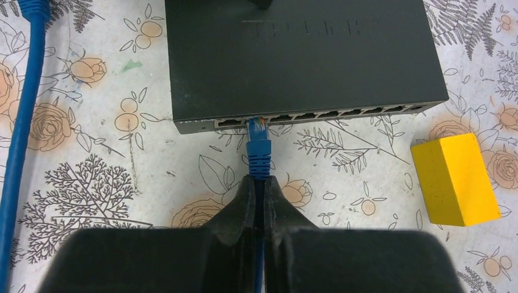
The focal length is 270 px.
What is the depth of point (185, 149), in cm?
15.1
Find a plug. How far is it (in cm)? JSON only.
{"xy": [258, 140], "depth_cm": 13.7}
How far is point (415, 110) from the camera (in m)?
0.170
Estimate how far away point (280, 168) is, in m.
0.157
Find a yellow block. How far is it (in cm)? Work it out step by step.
Pixel: (455, 177)
Endpoints: (443, 137), (467, 226)
Size in pixels = √((467 − 443)² + (226 − 137)²) = 92 px
Physical size ≈ 5.0 cm
Distance = focal length × physical size / size in pixels = 270 × 5.0 / 92 = 14.7 cm
